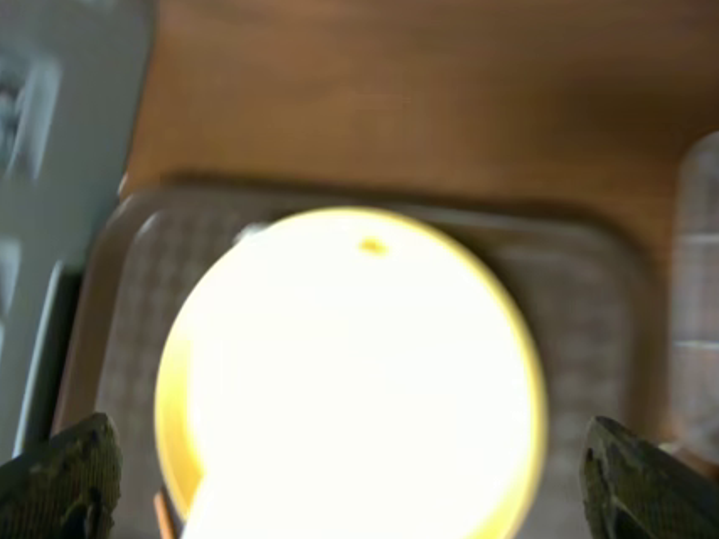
Check: the spot at pixel 324,197 nearer than 10 cm to camera? (Y/N) Answer: N.
Does the spot at pixel 54,275 appear deeper in the image than the spot at pixel 633,314? (Y/N) Answer: Y.
What's the range from the camera to the spot at pixel 553,475? Tell me briefly. Answer: About 24.4 cm from the camera.
What's the z-distance of the spot at pixel 362,492 from the camera? Tell me briefly. Answer: The spot at pixel 362,492 sits about 26.3 cm away.
Would the spot at pixel 566,492 be farther from the viewpoint than the spot at pixel 404,194? (Y/N) Answer: N.
